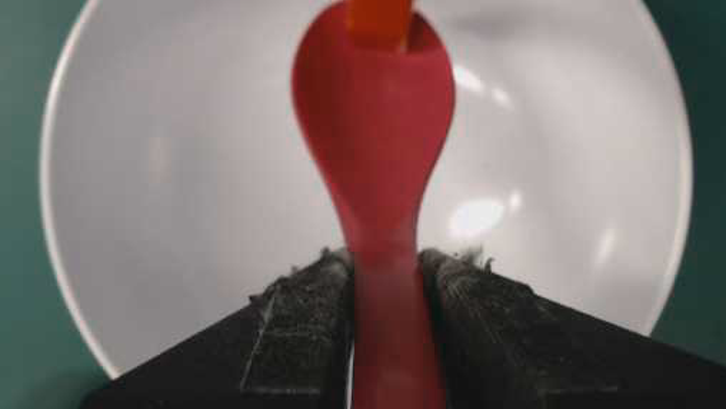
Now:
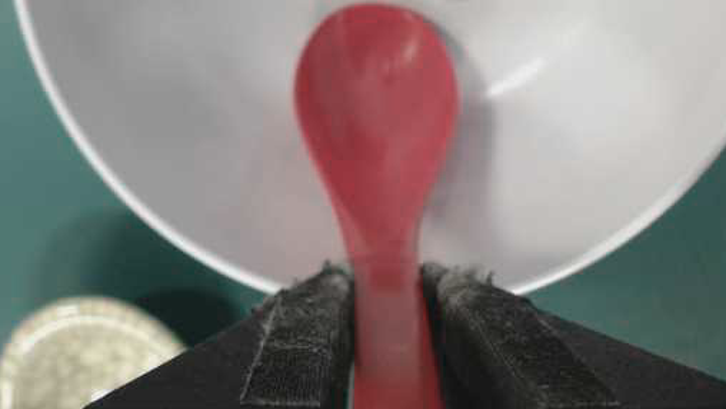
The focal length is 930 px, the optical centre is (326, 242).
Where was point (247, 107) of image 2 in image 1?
[224, 300]
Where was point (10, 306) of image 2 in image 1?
out of view
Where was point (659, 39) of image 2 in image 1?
[570, 282]
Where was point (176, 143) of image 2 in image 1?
[162, 330]
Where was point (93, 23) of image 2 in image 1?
[104, 225]
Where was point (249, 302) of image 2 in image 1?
out of view
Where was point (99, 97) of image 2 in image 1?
[102, 289]
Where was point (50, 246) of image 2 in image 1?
[26, 399]
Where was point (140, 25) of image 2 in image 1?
[141, 226]
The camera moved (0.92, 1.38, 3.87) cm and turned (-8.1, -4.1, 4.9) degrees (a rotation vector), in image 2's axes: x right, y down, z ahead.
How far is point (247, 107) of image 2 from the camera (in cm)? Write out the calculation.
In image 1: (224, 300)
Lens distortion: small
Without the rotation = (224, 300) rotated by (8.1, 4.1, -4.9) degrees = (291, 174)
Shift in y = 174 - 107 = 67 px
Pixels from centre = 174 - 242 = -68 px
Depth = (focal length * move down - pixels from centre * move ahead) / shift = (930 * 1.38 - (-68) * 3.87) / 67 = (1283.4 - (-263.16)) / 67 = 1546.56 / 67 = 23.1 cm
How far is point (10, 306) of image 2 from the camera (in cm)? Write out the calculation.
In image 1: out of view, so can't triangulate
Depth: about 28.6 cm
